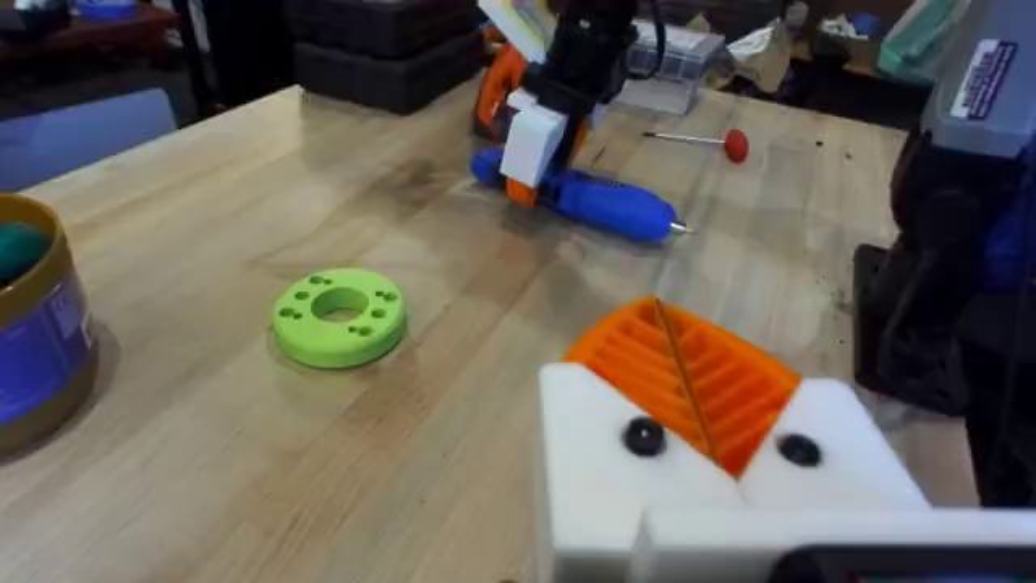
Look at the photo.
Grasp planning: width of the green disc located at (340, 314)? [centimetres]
8.7 cm
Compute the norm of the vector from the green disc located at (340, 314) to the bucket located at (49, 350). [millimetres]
168 mm
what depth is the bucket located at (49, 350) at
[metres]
0.303 m
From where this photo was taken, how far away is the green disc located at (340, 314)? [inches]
16.7 in
